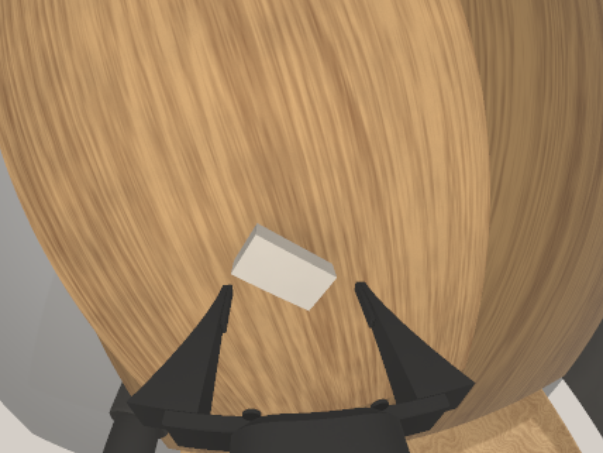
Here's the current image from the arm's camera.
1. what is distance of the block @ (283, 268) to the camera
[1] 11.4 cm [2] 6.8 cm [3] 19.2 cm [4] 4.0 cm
3
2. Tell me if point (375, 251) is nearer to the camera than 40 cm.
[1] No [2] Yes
2
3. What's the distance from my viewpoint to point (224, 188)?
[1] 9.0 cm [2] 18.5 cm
2
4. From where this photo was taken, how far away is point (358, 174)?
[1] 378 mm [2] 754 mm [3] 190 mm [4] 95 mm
3
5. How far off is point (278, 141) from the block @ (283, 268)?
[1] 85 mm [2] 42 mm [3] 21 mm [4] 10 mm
1
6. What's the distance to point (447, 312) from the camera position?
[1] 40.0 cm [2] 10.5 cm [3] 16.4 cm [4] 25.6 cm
4
